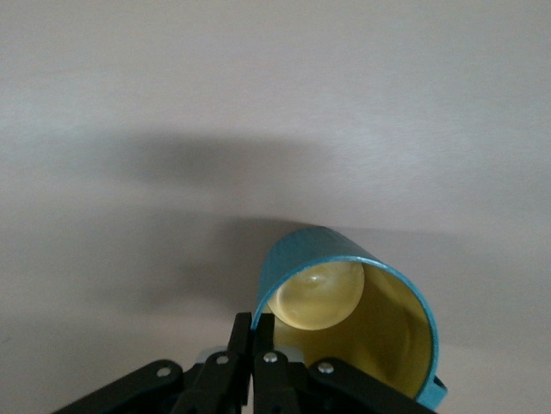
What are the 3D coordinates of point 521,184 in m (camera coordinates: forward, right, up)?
(0.220, 0.163, 0.016)

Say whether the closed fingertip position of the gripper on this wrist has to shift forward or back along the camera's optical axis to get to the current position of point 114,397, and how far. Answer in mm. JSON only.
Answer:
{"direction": "back", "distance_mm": 68}

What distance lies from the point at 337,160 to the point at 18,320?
275 mm

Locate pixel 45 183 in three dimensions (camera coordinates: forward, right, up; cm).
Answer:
(24.0, -16.9, 1.8)

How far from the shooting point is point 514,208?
223mm

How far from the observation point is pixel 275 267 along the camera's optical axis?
0.163 meters

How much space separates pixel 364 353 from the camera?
0.189 metres

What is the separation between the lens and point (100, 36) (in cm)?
22.0

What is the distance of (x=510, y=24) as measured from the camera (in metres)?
0.204

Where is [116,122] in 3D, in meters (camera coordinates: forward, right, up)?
(0.229, -0.112, 0.059)

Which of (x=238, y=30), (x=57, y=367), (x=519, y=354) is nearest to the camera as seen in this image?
(x=238, y=30)

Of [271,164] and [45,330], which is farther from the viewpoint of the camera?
[45,330]

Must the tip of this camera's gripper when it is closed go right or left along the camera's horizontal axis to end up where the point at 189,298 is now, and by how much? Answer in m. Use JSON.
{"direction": "left", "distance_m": 0.055}

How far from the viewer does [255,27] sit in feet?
0.700

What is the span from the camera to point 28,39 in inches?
8.78

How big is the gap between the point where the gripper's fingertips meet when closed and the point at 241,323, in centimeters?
1.9

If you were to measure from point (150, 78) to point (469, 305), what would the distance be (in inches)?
10.77

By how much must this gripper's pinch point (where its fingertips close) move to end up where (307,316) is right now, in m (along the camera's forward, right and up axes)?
(0.059, 0.031, -0.013)

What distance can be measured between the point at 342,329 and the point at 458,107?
163 mm

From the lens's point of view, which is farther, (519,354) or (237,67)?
(519,354)

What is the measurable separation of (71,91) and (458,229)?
11.16 inches

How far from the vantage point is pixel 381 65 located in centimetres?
21.3

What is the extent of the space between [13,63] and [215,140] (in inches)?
5.85

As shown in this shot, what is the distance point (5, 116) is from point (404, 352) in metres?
0.296

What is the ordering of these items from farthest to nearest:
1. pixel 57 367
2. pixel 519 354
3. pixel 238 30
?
pixel 57 367 > pixel 519 354 > pixel 238 30

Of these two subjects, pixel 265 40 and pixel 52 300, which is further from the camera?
pixel 52 300

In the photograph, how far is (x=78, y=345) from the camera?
0.857ft
